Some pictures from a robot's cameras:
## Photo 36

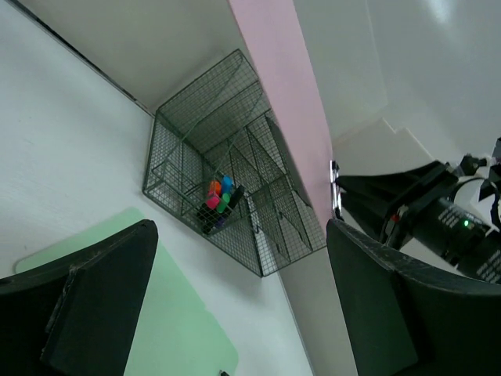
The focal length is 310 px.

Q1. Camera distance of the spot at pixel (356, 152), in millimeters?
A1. 978 millimeters.

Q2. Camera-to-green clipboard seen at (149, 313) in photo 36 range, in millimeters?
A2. 397 millimeters.

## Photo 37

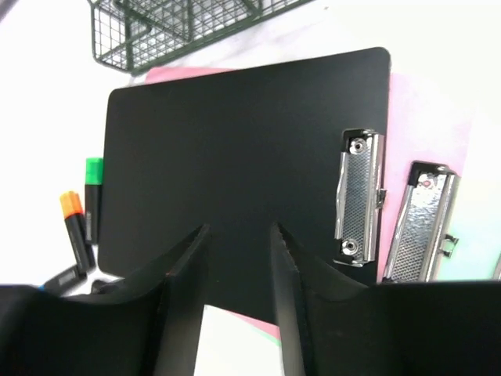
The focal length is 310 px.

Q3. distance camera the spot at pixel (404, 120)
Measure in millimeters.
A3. 204 millimeters.

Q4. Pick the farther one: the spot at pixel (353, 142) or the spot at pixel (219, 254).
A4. The spot at pixel (219, 254).

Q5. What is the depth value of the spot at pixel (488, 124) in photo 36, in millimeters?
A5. 1132 millimeters.

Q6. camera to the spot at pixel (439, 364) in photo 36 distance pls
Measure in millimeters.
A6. 65 millimeters.

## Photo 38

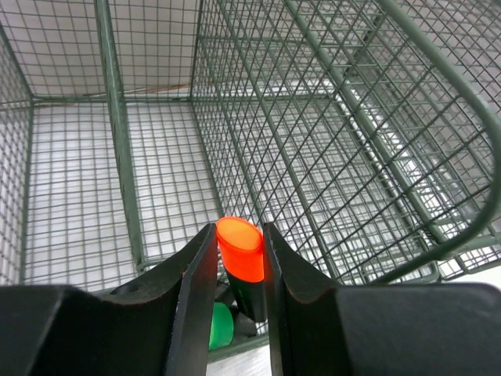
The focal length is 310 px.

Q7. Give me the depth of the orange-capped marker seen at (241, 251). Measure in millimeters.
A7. 135 millimeters.

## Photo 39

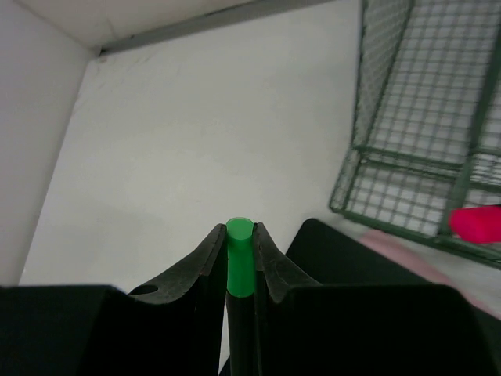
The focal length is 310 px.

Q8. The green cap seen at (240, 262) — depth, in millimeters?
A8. 145 millimeters.

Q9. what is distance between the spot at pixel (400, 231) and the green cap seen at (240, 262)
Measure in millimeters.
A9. 187 millimeters.

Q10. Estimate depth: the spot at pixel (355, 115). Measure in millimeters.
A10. 248 millimeters.

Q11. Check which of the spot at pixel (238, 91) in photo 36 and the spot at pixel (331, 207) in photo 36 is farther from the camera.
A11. The spot at pixel (238, 91) in photo 36.

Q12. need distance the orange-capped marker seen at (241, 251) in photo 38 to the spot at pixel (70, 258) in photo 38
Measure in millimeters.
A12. 188 millimeters.

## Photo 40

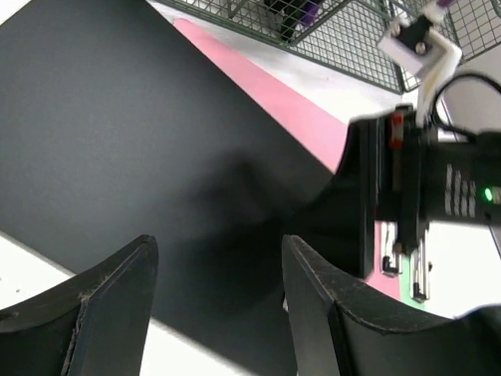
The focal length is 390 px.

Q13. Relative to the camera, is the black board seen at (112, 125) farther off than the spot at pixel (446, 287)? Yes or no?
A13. No.

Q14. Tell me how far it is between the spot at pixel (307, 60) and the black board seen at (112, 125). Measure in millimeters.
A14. 256 millimeters.

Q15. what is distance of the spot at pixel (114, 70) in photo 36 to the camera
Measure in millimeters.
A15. 637 millimeters.

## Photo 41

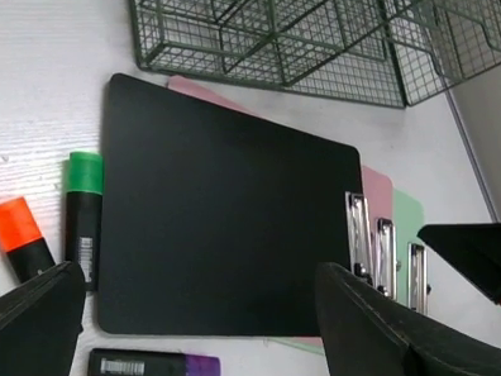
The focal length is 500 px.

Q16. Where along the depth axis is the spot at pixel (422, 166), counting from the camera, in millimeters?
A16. 671 millimeters.

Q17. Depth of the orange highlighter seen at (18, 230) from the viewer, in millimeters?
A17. 320 millimeters.

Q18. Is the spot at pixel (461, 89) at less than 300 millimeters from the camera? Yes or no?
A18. No.

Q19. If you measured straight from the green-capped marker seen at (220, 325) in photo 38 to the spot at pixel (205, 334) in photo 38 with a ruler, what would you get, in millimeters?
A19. 66 millimeters.

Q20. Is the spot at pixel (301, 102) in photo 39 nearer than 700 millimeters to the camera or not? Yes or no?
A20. Yes.

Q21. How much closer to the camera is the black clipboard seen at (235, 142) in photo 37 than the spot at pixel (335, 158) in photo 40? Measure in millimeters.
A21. 152 millimeters.

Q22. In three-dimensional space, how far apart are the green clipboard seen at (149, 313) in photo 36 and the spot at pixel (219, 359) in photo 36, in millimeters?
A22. 150 millimeters.

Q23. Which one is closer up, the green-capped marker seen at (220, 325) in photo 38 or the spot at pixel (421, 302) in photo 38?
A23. The spot at pixel (421, 302) in photo 38.

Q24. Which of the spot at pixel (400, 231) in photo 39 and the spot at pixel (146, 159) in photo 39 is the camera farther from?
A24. The spot at pixel (146, 159) in photo 39.

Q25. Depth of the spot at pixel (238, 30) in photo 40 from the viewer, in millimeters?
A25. 385 millimeters.

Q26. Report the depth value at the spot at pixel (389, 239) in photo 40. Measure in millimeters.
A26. 427 millimeters.

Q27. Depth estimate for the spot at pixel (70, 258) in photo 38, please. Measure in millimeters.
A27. 251 millimeters.

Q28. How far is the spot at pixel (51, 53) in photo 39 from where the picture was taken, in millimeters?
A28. 608 millimeters.

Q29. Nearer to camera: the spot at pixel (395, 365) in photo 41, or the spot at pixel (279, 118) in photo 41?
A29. The spot at pixel (395, 365) in photo 41.

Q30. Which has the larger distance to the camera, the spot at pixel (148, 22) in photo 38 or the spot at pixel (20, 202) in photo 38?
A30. The spot at pixel (148, 22) in photo 38.

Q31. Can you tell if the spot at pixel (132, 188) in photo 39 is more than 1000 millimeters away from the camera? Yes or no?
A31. No.

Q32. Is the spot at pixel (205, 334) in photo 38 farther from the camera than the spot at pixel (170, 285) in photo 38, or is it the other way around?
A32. The spot at pixel (205, 334) in photo 38.

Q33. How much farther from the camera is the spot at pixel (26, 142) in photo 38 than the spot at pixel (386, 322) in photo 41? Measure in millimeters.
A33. 205 millimeters.

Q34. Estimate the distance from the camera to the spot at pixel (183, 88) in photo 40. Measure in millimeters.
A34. 322 millimeters.

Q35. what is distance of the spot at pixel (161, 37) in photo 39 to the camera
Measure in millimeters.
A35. 542 millimeters.

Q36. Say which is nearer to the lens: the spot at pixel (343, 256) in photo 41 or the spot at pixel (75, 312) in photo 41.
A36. The spot at pixel (75, 312) in photo 41.

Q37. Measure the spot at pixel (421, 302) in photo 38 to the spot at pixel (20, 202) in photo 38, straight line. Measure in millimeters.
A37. 323 millimeters.

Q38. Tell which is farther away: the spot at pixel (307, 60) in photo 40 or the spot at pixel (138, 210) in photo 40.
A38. The spot at pixel (307, 60) in photo 40.

